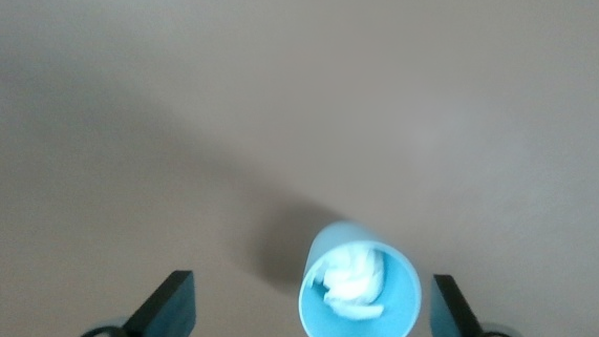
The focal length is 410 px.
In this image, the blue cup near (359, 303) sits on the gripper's right.
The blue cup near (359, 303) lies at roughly 0.285 m from the camera.
